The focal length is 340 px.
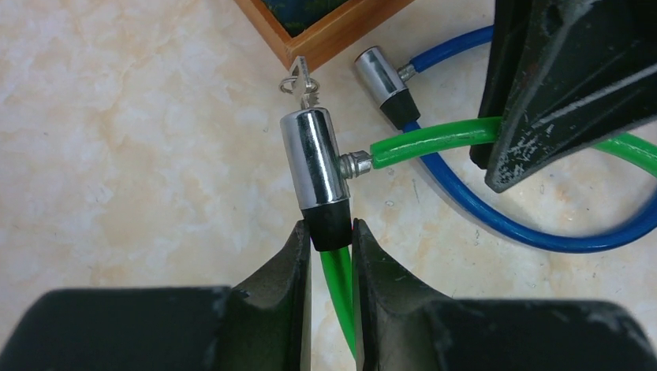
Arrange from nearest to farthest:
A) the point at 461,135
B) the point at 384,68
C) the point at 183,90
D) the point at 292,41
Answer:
the point at 461,135 → the point at 292,41 → the point at 384,68 → the point at 183,90

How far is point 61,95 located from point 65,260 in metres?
0.128

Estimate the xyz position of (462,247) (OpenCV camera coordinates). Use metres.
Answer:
(0.099, 0.046, 0.249)

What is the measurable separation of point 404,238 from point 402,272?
0.163 m

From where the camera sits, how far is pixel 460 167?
255 millimetres

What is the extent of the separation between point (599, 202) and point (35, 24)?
46.4 cm

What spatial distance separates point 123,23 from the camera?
10.84 inches

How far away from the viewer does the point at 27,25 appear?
27.7 cm

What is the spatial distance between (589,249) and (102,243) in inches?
13.99

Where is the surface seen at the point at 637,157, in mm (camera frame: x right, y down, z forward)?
(135, -12, 144)

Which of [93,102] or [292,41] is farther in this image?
[93,102]

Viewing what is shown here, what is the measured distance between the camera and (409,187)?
10.03 inches

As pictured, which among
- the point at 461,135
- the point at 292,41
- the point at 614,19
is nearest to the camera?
the point at 614,19

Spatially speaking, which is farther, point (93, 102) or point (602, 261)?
point (93, 102)

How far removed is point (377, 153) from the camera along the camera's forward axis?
0.473ft

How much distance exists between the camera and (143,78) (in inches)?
10.60

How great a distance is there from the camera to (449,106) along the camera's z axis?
0.857 ft

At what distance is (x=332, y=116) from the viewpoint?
0.860ft

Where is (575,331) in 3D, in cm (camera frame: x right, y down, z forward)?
(2.3, 1.4, 3.1)

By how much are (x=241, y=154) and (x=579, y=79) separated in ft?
0.691

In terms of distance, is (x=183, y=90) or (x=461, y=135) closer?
(x=461, y=135)

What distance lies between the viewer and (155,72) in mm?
270

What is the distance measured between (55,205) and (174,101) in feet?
0.390
